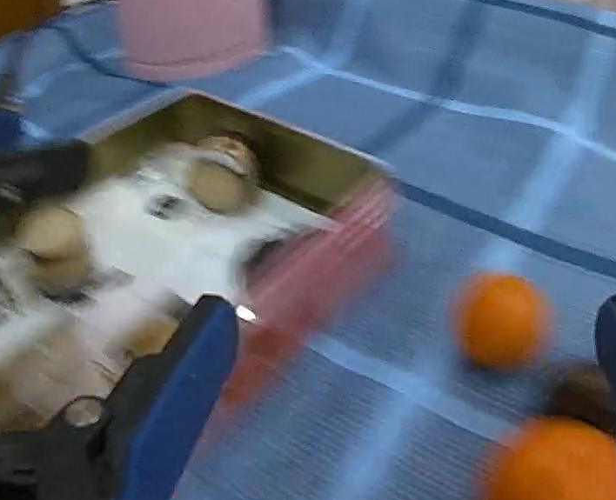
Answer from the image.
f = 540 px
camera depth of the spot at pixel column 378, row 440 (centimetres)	17.9
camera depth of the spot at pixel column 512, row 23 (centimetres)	35.5
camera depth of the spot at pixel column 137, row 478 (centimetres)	7.5
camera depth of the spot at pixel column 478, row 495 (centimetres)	15.8
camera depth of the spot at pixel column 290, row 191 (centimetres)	28.2
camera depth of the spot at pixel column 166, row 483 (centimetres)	8.4
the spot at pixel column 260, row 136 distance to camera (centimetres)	27.4
